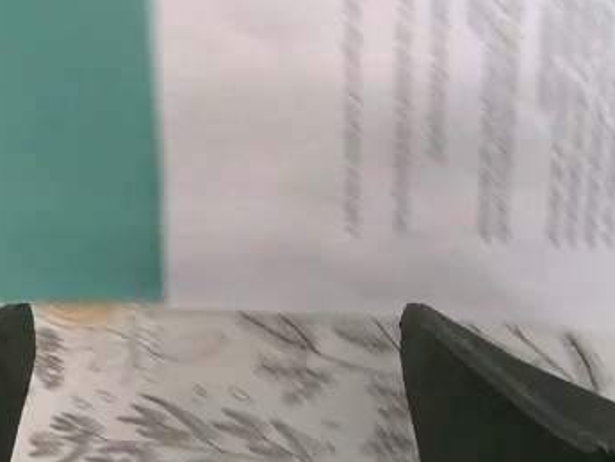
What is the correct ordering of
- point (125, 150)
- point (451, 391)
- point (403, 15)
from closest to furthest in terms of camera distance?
1. point (451, 391)
2. point (403, 15)
3. point (125, 150)

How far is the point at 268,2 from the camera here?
18.8 cm

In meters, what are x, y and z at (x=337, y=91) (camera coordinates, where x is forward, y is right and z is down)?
(0.191, 0.008, -0.037)

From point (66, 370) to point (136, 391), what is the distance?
2.6 cm

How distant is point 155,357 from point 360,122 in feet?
0.325

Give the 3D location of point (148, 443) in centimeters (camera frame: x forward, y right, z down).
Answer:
(23.1, -5.3, 7.2)

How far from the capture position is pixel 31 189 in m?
0.215

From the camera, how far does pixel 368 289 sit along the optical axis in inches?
8.01

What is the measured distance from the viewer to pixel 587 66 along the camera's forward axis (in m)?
0.179

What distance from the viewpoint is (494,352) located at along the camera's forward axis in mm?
117

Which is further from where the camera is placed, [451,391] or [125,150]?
[125,150]

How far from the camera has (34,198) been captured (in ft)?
0.708

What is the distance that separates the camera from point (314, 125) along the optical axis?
194mm

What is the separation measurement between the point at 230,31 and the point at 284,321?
86 millimetres

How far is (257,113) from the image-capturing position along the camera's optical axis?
19.6 centimetres

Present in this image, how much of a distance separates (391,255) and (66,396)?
0.121m

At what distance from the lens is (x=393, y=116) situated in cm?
19.0

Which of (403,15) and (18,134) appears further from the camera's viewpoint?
(18,134)

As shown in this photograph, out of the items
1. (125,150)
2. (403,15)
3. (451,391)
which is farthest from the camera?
(125,150)

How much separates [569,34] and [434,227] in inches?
2.27

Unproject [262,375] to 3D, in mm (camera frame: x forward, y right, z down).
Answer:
(217, -14, 45)

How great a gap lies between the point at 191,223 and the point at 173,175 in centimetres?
1.5
